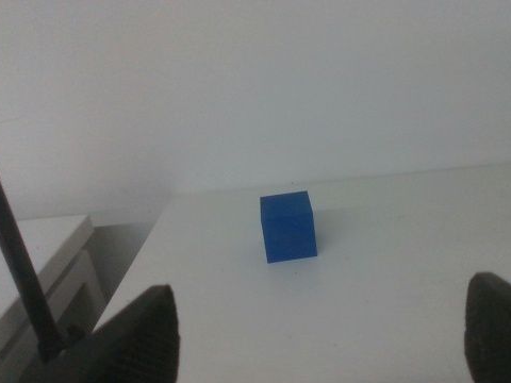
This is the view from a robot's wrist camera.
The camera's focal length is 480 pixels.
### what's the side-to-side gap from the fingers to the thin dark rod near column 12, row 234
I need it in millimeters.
left: 266mm

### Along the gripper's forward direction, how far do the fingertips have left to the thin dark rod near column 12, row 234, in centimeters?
29cm

